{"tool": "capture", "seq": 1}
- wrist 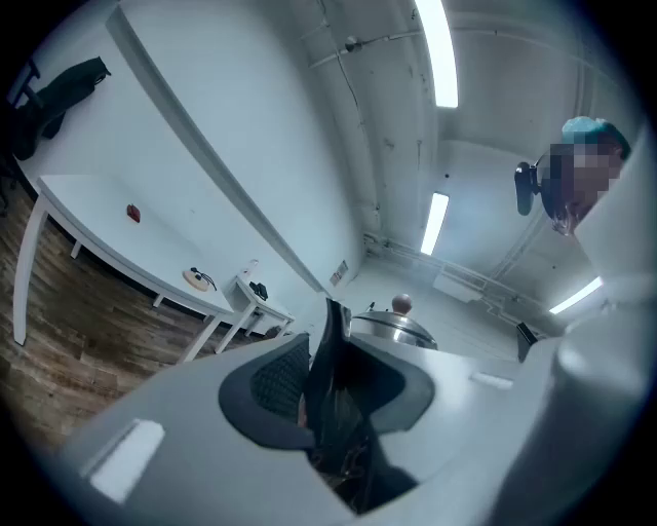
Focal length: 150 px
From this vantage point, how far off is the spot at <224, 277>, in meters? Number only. 1.62
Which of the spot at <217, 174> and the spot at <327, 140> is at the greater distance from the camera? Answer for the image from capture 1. spot at <327, 140>
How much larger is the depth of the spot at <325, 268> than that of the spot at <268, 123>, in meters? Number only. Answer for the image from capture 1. 1.71
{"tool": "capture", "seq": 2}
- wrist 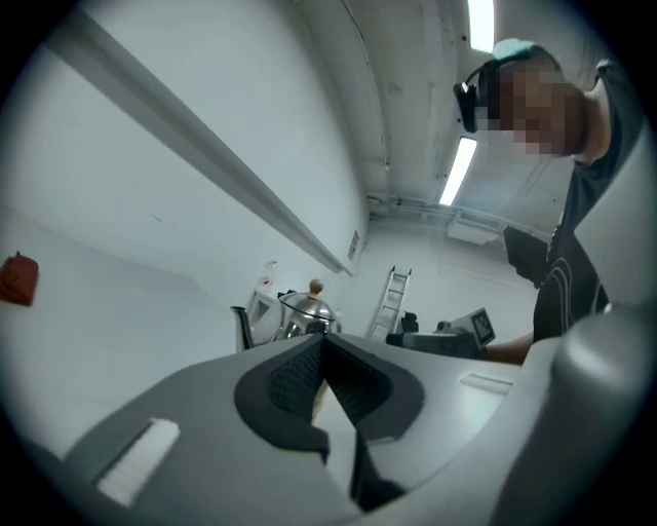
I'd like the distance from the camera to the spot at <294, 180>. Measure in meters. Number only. 1.13
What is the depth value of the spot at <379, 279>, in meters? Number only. 3.30
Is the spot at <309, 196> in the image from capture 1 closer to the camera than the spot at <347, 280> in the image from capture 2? yes
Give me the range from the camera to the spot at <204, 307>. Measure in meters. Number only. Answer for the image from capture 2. 0.48
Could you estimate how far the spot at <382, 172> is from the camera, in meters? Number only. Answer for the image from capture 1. 2.20
